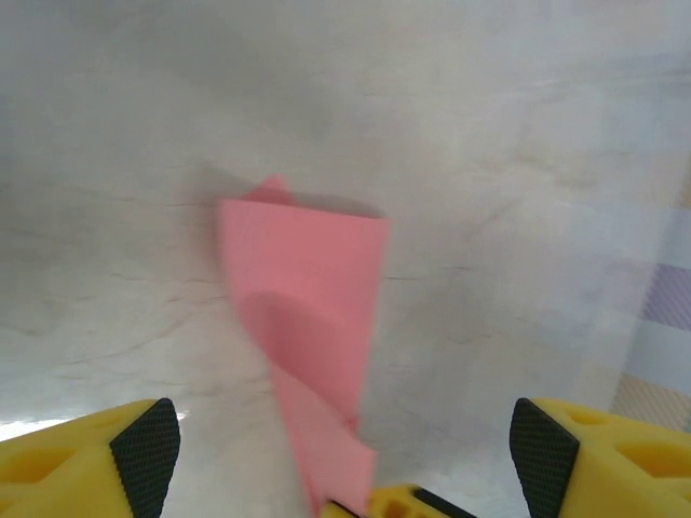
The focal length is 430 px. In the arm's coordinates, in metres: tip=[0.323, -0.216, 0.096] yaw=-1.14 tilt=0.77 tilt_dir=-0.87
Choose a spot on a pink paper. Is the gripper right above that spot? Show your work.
Pink paper: pixel (303, 267)
Where the gripper would land: (190, 321)
Offset right in the image ≈ 0.049 m
Offset up in the image ≈ 0.011 m
Image right, in the arm's axes = (cos(yaw), sin(yaw)) = (cos(-1.14), sin(-1.14)) = (0.418, -0.909)
Image up, in the arm's axes = (-sin(yaw), cos(yaw)) = (0.909, 0.418)
Move = offset right × image right + offset up × image up = 0.049 × (0.418, -0.909) + 0.011 × (0.909, 0.418) = (0.030, -0.040) m
Target = tip + move = (0.323, -0.216) + (0.030, -0.040) = (0.353, -0.256) m
Distance to move = √(0.030² + (-0.040)²) = 0.050 m
Lined up (within 0.02 m)? 0.050 ≥ 0.02, so no
